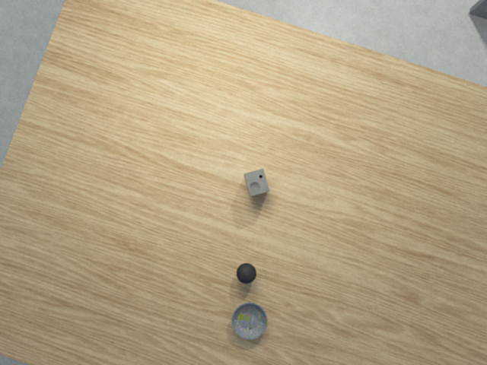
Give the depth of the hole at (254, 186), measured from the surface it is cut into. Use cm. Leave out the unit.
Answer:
0.7
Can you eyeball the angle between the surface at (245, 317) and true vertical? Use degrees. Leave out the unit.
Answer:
90
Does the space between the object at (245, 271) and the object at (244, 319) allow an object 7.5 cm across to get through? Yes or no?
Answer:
no
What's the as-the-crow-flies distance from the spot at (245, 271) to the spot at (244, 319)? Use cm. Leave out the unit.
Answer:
15.6
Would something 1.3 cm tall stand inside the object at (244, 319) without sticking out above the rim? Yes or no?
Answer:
yes
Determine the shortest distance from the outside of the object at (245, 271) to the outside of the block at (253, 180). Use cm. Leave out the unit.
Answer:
18.6
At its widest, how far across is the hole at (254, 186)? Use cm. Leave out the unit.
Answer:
2.7
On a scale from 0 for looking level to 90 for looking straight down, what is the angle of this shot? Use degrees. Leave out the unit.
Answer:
86
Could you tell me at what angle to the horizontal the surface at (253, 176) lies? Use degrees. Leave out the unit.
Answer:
0
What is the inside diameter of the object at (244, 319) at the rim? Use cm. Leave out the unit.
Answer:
9.5
